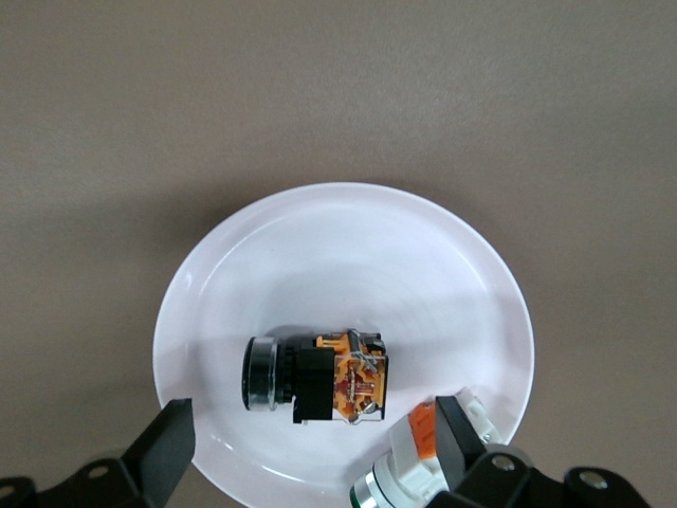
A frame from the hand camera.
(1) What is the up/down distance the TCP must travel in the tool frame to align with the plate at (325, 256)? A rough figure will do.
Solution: 54 millimeters up
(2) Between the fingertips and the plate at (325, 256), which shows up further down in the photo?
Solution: the fingertips
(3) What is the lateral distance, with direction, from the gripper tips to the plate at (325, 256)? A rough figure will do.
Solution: 4 millimeters to the right
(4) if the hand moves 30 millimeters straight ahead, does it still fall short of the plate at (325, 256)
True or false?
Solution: true
